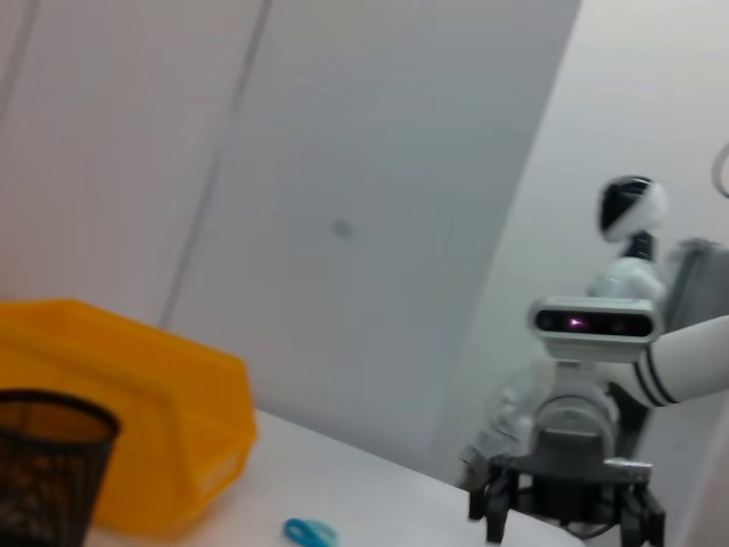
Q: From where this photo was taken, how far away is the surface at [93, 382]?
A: 0.508 m.
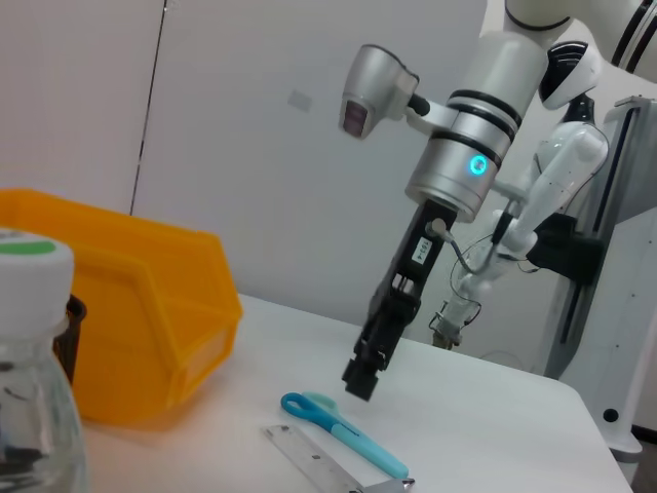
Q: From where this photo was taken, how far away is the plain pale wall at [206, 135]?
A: 0.803 m.
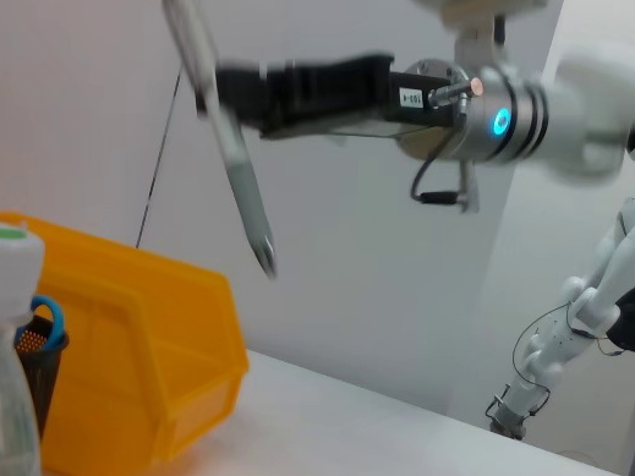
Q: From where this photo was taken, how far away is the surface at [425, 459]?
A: 0.630 m.
